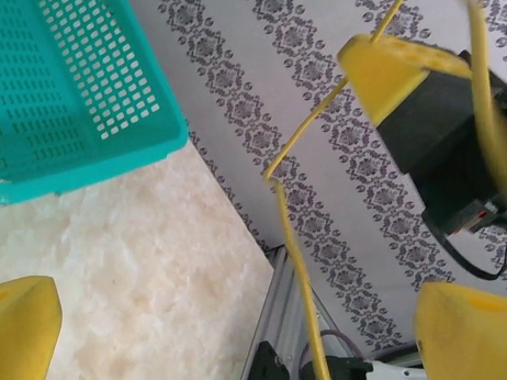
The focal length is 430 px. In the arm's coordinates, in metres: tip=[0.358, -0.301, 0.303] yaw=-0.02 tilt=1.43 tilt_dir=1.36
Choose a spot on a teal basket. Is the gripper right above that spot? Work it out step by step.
Teal basket: at (30, 90)
Spot straight below the gripper: left of the image
Error right in the image ≈ -0.004 m
Error up in the image ≈ 0.324 m
Image right, in the arm's axes = (cos(yaw), sin(yaw)) = (cos(-0.02), sin(-0.02)) = (1.000, -0.020)
Image up, in the arm's axes = (-sin(yaw), cos(yaw)) = (0.020, 1.000)
Move = error right × image right + error up × image up = -0.004 × (1.000, -0.020) + 0.324 × (0.020, 1.000) = (0.002, 0.324) m
Goal = tip + move = (0.358, -0.301) + (0.002, 0.324) = (0.360, 0.023) m
Length of the move = √(0.002² + 0.324²) = 0.324 m
Lined up (within 0.02 m)? 0.324 ≥ 0.02, so no
